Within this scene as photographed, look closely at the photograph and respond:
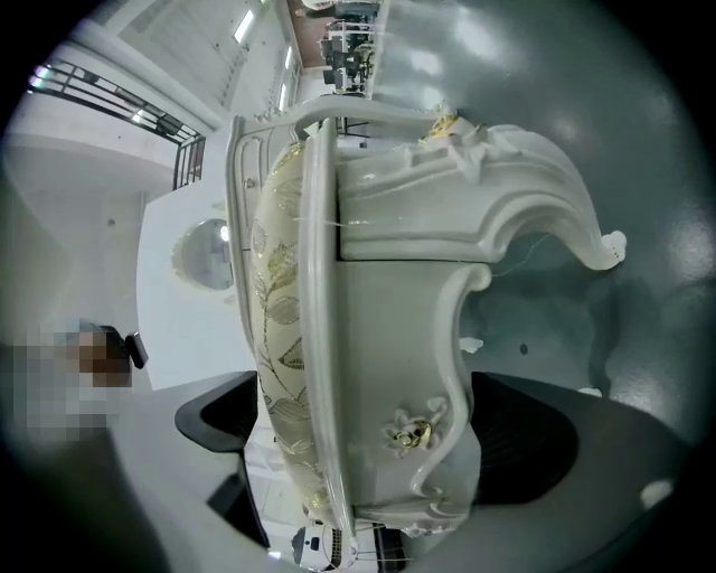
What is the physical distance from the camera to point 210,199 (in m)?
0.744

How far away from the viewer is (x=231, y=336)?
3.240 feet

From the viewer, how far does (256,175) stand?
40.2cm

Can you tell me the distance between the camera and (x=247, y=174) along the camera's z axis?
1.300 ft

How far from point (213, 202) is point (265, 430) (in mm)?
1551

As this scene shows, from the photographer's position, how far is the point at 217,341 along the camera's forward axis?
99.3 centimetres

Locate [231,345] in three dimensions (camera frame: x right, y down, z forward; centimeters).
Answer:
(-89.6, 38.0, 100.5)

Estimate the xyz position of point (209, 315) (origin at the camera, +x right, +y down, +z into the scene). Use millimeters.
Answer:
(-1014, 161, 937)

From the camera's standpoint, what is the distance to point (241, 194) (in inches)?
16.49

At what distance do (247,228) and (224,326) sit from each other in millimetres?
868

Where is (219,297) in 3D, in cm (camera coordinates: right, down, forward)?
(-87.9, 3.5, 90.5)

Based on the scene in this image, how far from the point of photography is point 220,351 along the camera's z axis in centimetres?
101.5

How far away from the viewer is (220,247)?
2.850 ft

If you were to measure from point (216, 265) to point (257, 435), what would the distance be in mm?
1219

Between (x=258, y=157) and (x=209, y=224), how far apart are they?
761 millimetres

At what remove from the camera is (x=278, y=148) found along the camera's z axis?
0.382 m
